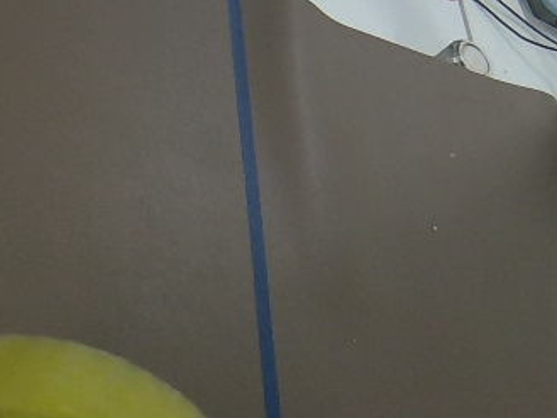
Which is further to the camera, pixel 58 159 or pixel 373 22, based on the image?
pixel 373 22

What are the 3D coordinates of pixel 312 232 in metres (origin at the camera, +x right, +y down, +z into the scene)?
(0.022, 0.016, 0.524)

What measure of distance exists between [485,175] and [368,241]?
16.3 cm

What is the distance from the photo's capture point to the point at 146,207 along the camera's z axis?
455 mm

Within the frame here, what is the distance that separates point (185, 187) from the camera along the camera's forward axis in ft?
1.573

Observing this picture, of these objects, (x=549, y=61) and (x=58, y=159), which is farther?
(x=549, y=61)

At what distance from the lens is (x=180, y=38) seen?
53.3 cm

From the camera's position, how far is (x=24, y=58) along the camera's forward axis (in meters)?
0.451

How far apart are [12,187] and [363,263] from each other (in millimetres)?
242

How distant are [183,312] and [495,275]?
27.7 cm

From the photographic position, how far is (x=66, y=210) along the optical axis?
0.422 m

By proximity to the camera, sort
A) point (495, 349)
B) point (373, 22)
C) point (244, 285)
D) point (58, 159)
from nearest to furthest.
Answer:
1. point (58, 159)
2. point (244, 285)
3. point (495, 349)
4. point (373, 22)

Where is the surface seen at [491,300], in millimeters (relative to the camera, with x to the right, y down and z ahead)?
(155, 67, 599)

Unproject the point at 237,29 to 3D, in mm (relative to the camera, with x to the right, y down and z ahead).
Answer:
(-30, -130, 570)

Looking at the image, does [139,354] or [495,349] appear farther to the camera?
[495,349]

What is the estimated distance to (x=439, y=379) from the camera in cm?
53.2

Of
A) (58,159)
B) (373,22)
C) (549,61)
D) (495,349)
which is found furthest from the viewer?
(549,61)

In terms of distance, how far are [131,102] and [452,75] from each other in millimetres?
330

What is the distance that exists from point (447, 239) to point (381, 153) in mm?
80

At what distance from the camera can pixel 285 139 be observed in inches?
21.57

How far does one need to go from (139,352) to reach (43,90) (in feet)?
0.537

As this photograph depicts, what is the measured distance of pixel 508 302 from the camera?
2.000ft

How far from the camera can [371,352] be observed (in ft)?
1.665
